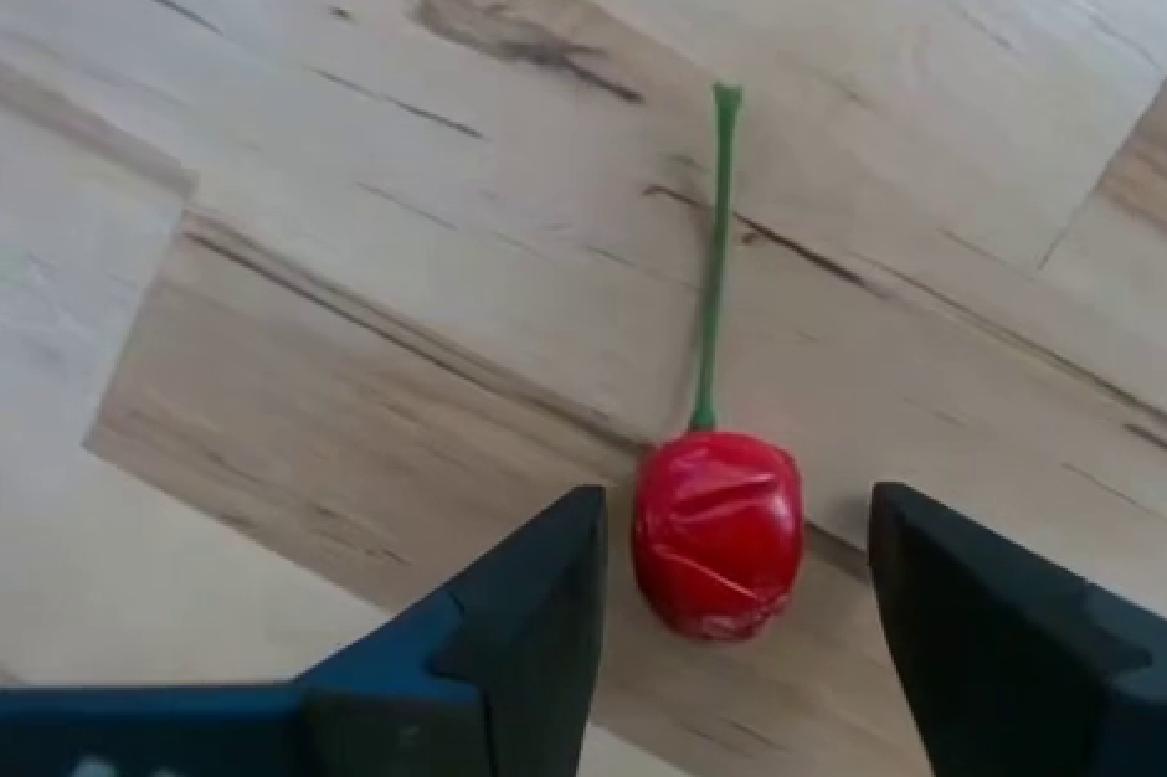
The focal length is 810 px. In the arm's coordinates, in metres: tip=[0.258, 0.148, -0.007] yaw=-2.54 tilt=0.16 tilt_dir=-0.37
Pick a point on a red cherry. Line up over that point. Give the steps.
Red cherry: pixel (716, 534)
Spot straight below the gripper: (752, 517)
Error right in the picture ~ -0.005 m
Error up in the picture ~ 0.002 m
Picture right, in the arm's axes = (cos(yaw), sin(yaw)) = (cos(-2.54), sin(-2.54)) = (-0.824, -0.566)
Picture up, in the arm's axes = (-sin(yaw), cos(yaw)) = (0.566, -0.824)
Move = error right * picture right + error up * picture up = -0.005 * (-0.824, -0.566) + 0.002 * (0.566, -0.824) = (0.005, 0.001) m
Goal = tip + move = (0.258, 0.148) + (0.005, 0.001) = (0.263, 0.149) m
Length of the move = sqrt(0.005**2 + 0.001**2) = 0.005 m
Already lined up (within 0.02 m)? 0.005 < 0.02, so yes
